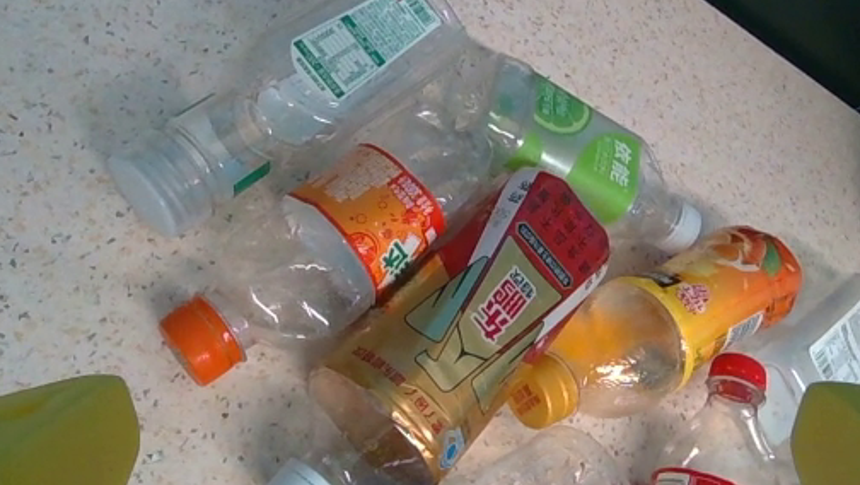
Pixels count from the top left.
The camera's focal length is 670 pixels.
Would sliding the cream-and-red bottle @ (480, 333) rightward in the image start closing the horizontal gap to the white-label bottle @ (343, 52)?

no

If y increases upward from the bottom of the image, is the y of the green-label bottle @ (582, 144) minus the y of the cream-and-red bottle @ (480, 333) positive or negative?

positive

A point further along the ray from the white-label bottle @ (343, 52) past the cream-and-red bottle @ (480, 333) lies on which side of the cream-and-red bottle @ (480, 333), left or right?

right

